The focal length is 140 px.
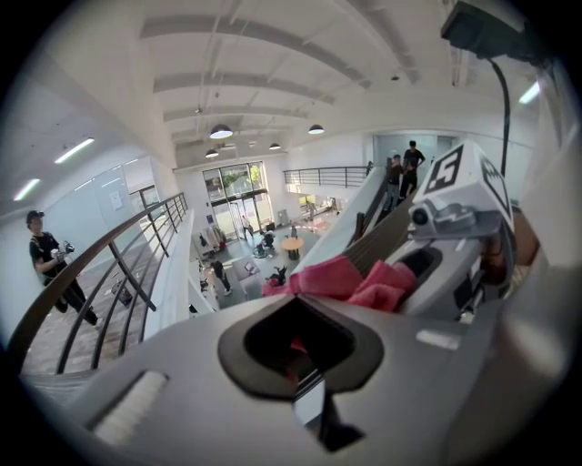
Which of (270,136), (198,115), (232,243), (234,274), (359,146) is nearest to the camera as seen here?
(198,115)

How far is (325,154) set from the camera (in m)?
5.561

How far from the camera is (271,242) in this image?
6.885 m

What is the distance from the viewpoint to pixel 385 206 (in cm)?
387.4

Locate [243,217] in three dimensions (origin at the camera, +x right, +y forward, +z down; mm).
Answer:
(-2872, 7711, -567)

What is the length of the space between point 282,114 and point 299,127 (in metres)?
1.654

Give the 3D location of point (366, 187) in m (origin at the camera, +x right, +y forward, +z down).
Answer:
(1.910, 3.193, -1.021)

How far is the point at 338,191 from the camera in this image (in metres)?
5.526

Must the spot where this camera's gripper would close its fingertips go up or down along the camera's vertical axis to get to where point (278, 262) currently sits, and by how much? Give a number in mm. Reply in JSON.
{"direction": "down", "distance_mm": 1465}

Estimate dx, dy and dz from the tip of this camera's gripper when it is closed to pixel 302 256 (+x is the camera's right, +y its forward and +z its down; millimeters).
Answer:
(431, 5856, 1253)

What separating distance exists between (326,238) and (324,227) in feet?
17.271

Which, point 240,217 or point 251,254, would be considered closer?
point 251,254

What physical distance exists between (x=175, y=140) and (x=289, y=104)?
183.12 inches

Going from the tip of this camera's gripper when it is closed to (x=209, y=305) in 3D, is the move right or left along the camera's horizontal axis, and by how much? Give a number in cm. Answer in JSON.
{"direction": "left", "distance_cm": 182.0}

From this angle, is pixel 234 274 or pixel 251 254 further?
pixel 251 254

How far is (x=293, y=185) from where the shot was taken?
786.1cm

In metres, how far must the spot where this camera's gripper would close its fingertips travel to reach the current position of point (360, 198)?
3.496

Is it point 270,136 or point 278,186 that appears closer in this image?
point 270,136

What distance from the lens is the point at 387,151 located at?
4.661 metres

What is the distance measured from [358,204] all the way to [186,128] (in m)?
6.380

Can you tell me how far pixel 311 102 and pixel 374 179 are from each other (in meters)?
3.367

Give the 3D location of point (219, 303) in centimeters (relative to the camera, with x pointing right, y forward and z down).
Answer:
(-245.2, 394.1, 259.1)

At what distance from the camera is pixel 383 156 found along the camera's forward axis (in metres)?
4.878

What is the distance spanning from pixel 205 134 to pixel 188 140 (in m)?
1.171

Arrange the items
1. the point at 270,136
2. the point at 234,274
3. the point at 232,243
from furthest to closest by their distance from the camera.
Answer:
1. the point at 232,243
2. the point at 270,136
3. the point at 234,274

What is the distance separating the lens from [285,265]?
5486 mm

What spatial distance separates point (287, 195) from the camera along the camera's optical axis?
8749 millimetres
